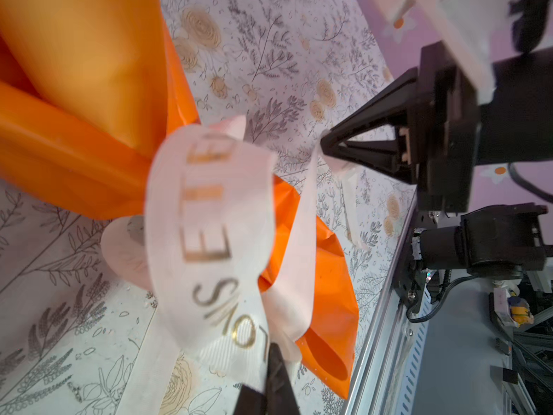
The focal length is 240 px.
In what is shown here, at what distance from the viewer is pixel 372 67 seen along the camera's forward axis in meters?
0.460

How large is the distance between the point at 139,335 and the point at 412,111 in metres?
0.222

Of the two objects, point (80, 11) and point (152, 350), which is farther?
point (152, 350)

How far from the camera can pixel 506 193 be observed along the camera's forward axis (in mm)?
588

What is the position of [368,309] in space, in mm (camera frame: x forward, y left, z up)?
(315, -121, -127)

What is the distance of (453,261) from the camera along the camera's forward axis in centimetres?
36.4

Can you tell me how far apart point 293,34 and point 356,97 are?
0.138m

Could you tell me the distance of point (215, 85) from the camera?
23.2cm

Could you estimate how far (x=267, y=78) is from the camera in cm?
27.9

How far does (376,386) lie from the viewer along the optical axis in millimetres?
293

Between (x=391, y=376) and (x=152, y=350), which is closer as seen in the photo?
(x=152, y=350)

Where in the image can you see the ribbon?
[208,223]

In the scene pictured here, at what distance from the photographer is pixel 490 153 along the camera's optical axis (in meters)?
0.148

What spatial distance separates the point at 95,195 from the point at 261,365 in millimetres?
105

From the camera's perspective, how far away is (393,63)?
55.4 cm

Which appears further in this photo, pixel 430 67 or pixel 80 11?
pixel 430 67

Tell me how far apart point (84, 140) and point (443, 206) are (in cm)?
19.9

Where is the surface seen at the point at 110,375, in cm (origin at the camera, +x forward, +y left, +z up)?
(13.9, 10.4, -9.9)
